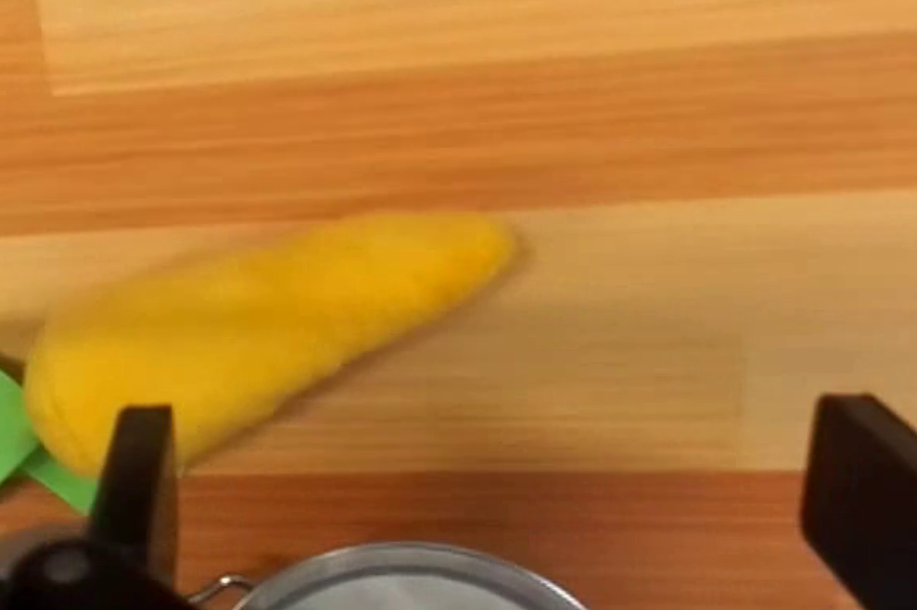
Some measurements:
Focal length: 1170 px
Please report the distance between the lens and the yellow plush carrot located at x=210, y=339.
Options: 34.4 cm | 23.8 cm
23.8 cm
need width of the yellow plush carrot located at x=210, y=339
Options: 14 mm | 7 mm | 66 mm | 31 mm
31 mm
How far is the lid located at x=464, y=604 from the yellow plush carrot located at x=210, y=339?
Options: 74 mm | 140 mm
74 mm
